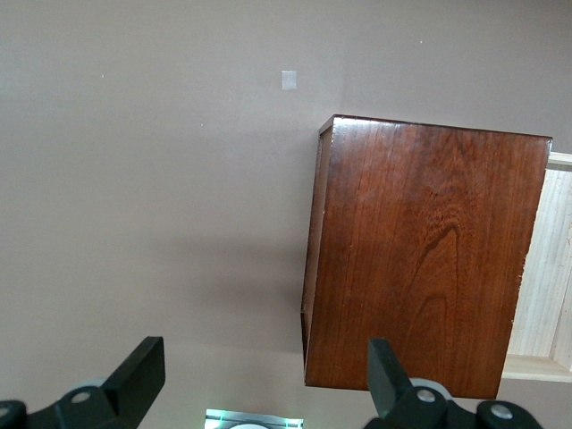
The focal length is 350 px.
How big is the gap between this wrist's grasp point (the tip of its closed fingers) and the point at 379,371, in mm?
57

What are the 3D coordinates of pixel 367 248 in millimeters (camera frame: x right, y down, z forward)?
(95, 35, 417)

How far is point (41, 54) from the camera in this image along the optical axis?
575 mm

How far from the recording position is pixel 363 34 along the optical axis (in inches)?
22.51

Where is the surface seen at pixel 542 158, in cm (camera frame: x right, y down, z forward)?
(29.7, -7.0, 40.1)

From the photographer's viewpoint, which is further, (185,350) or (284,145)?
(185,350)

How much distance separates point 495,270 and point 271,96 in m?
0.426

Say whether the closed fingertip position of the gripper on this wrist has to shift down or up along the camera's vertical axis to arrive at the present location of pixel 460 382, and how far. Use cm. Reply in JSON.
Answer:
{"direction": "down", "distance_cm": 15.2}

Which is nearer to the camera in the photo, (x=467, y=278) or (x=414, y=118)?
(x=467, y=278)

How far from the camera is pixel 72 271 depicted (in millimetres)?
637

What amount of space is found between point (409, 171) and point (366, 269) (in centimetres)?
12.7

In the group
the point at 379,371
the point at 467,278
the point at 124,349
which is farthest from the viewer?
the point at 124,349

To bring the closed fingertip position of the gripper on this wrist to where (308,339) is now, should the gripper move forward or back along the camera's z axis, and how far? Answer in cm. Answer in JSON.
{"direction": "forward", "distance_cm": 27.4}

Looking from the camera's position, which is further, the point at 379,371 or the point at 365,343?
the point at 365,343

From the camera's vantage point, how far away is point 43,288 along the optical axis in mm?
642

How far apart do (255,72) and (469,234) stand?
1.364ft

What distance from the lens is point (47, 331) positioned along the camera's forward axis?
2.152 feet

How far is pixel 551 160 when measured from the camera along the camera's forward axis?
452mm

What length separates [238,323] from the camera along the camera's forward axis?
25.75 inches

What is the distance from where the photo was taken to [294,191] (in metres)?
0.615

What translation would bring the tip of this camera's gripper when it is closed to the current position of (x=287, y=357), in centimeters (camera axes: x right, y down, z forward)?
(0.7, 20.5, 50.2)

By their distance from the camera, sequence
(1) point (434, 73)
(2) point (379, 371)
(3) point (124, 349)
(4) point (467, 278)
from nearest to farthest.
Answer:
(2) point (379, 371)
(4) point (467, 278)
(1) point (434, 73)
(3) point (124, 349)

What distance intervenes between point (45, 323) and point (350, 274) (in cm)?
60.1

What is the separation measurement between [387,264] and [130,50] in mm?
534

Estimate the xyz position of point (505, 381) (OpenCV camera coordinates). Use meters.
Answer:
(0.428, 0.322, 0.678)

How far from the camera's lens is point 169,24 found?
56.7 cm

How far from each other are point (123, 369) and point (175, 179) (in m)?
0.522
